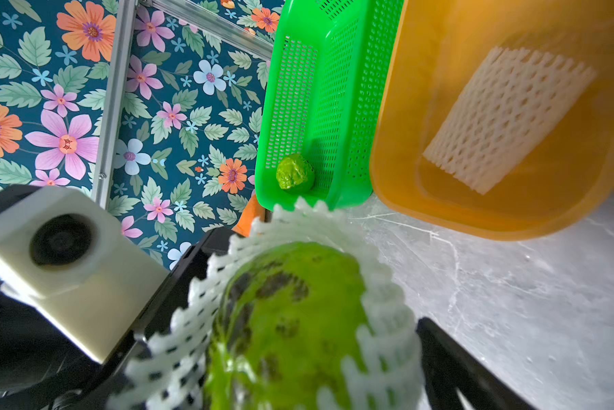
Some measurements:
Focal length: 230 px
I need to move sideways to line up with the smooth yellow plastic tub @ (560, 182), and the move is 19.4 centimetres to the right.
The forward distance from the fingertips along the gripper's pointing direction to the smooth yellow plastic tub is 9.6 centimetres.
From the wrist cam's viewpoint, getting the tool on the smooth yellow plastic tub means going up.
